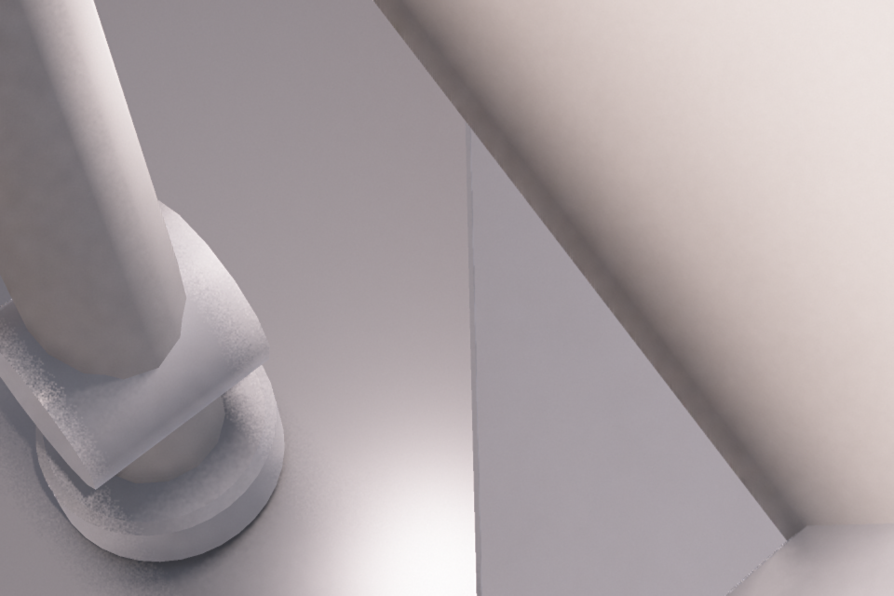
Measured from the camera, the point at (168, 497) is 27.6 inches away.
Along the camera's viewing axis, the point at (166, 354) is 24.9 inches out.
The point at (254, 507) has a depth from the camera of 28.4 inches.
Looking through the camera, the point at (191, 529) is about 27.5 inches away.
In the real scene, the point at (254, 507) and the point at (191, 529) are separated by 1.3 inches, point to point.
